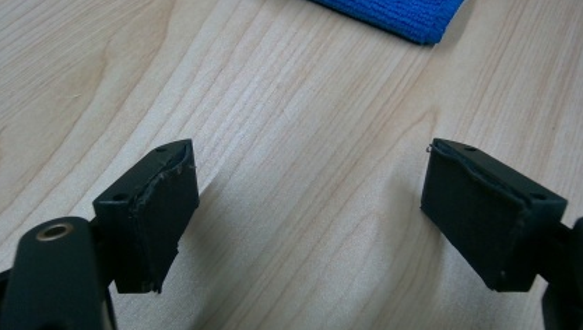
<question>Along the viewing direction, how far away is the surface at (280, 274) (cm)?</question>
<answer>9.2 cm</answer>
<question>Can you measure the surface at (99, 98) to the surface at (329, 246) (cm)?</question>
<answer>10.5 cm</answer>
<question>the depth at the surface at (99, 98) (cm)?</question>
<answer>11.9 cm</answer>
